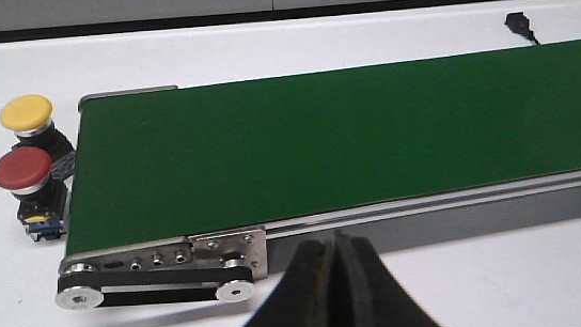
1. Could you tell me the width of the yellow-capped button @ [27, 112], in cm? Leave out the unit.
3.7
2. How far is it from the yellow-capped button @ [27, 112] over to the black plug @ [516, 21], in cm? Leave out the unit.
52.2
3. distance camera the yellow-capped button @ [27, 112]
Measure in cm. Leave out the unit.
41.8
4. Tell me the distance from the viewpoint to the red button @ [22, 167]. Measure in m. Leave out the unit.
0.381
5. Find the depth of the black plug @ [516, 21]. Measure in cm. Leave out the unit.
62.8
